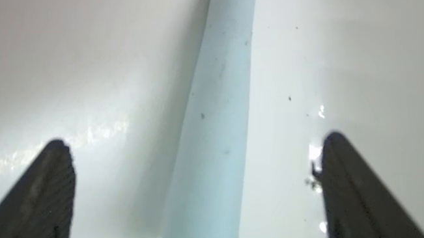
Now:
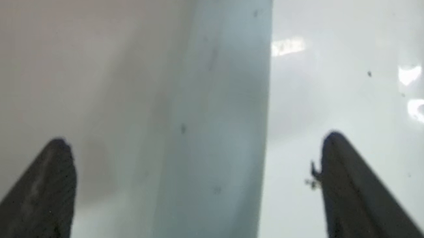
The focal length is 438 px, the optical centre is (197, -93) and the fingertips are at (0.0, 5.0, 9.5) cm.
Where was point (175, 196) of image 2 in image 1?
[198, 155]
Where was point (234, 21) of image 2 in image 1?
[233, 47]
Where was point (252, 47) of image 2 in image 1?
[244, 65]
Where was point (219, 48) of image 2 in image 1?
[225, 64]
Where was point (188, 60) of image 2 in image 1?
[200, 73]
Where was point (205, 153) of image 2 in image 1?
[217, 132]
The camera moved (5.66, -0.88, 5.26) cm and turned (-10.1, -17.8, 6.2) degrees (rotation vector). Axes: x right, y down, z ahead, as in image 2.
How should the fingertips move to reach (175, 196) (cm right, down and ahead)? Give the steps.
In image 1: (198, 155)
Lens distortion: small
With the camera's turn undone = (198, 155) rotated by (10.1, 17.8, -6.2) degrees = (356, 63)
Disparity in x = 356 − 175 = 181 px
Pixels from centre = 356 − 197 = 159 px
Depth = (focal length × move right − pixels from centre × move ahead) ÷ disparity = (438 × 5.66 − 159 × 5.26) ÷ 181 = (2479.08 − 836.34) ÷ 181 = 1642.74 ÷ 181 = 9.1 cm
Right of the camera ≈ -0.5 cm
Down from the camera ≈ 5.6 cm
From the fingertips = (right, down, depth) − fingertips = (-0.5, 5.6, 9.1) − (0.0, 5.0, 9.5) = (-0.5, 0.6, -0.4) cm
Between the fingers? yes
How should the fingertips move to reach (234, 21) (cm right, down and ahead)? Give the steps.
In image 1: (233, 47)
Lens distortion: small
With the camera's turn undone = (233, 47) rotated by (10.1, 17.8, -6.2) degrees = (386, -39)
Disparity in x = 386 − 234 = 152 px
Pixels from centre = 386 − 197 = 189 px
Depth = (focal length × move right − pixels from centre × move ahead) ÷ disparity = (438 × 5.66 − 189 × 5.26) ÷ 152 = (2479.08 − 994.14) ÷ 152 = 1484.94 ÷ 152 = 9.8 cm
Right of the camera ≈ 0.8 cm
Down from the camera ≈ 2.4 cm
From the fingertips = (right, down, depth) − fingertips = (0.8, 2.4, 9.8) − (0.0, 5.0, 9.5) = (0.8, -2.6, 0.3) cm
Between the fingers? no
